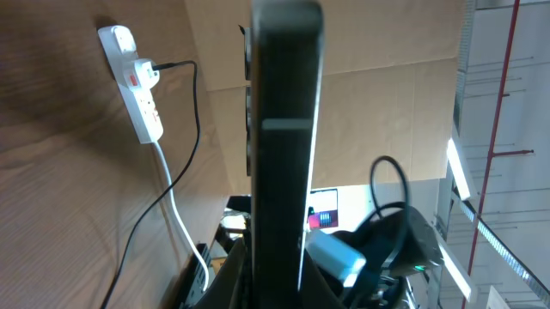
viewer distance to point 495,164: 326 cm
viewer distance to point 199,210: 77 cm
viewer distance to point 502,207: 344 cm
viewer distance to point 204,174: 82 cm
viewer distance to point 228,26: 83 cm
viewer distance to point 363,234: 29 cm
